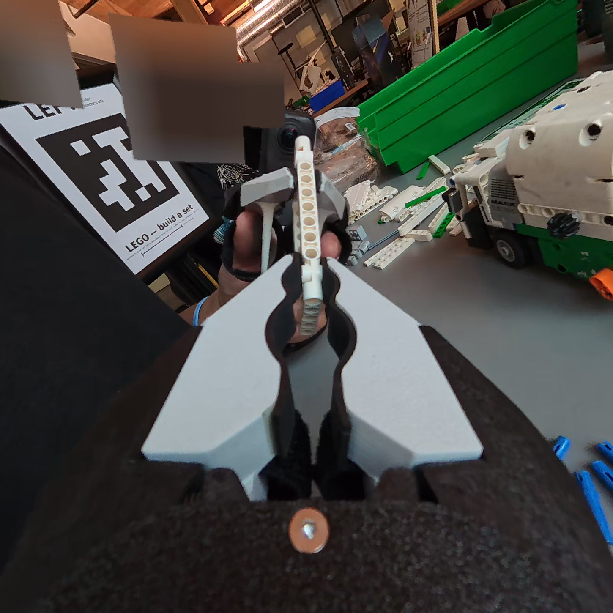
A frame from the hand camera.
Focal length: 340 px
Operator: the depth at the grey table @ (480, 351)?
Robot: 8.1 inches.
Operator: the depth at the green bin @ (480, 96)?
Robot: 18.0 inches.
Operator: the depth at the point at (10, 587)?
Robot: 2.0 inches.
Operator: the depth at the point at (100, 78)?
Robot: 21.5 inches.
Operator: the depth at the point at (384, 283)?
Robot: 12.6 inches.
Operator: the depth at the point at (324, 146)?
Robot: 22.5 inches.
